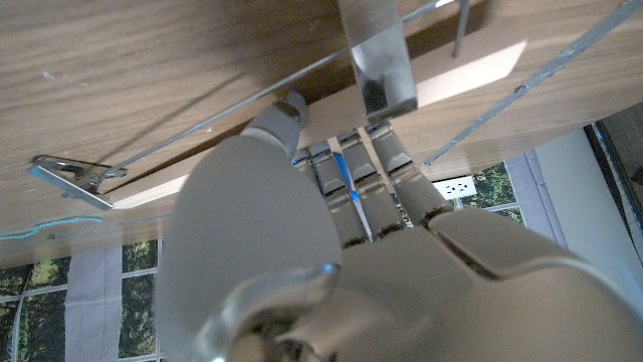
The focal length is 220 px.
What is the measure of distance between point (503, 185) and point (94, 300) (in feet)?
3.85

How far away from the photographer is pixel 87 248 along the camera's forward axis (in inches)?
21.72

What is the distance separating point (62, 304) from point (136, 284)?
210 mm

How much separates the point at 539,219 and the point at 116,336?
1.17 meters

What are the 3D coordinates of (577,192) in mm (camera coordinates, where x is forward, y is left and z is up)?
(595, -694, -14)

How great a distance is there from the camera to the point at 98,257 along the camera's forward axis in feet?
2.14

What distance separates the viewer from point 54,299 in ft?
2.08

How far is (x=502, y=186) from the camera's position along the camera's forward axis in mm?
607

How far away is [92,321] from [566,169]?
135.6 centimetres

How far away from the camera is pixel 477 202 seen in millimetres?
608

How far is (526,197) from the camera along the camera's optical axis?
1.951ft

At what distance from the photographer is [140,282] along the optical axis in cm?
63.6

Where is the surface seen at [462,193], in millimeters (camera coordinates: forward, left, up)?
(554, -362, -15)

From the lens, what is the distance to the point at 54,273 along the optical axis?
0.65 m

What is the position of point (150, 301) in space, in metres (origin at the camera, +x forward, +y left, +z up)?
(0.622, 0.463, -0.292)

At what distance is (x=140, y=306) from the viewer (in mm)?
622
